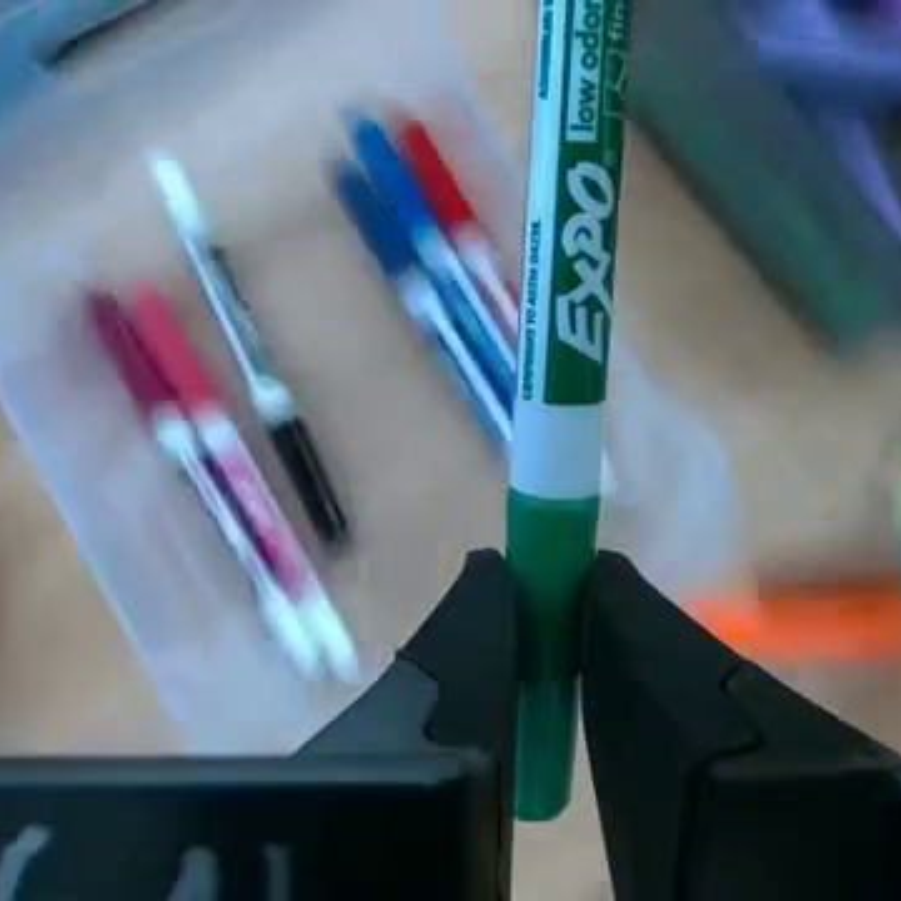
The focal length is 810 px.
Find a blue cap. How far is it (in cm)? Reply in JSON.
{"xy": [386, 236], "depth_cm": 25.6}
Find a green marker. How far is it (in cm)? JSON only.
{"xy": [581, 76], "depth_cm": 8.0}
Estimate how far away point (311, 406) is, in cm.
25.9
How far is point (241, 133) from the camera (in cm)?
26.0
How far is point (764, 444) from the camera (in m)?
0.266
